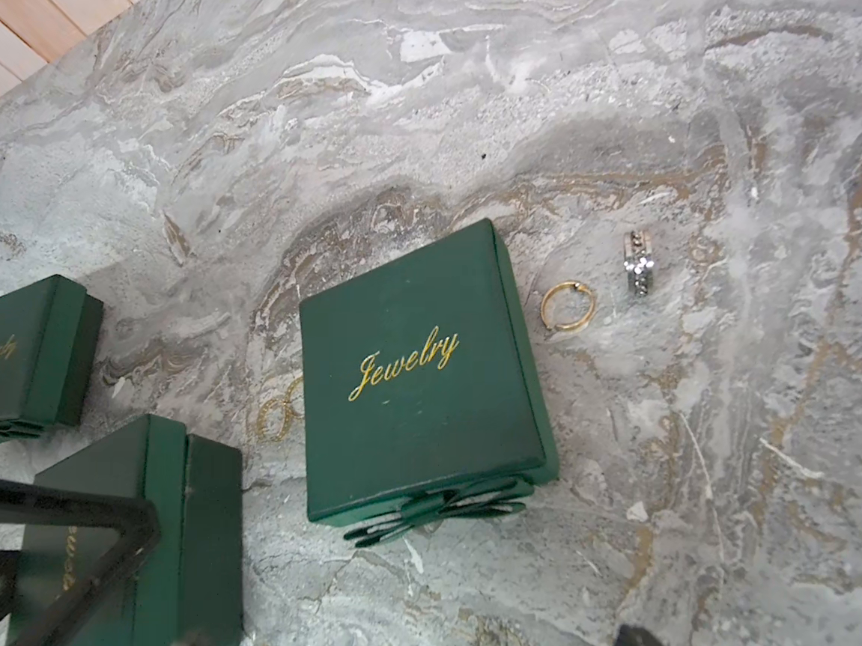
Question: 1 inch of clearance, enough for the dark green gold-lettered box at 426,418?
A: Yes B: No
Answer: B

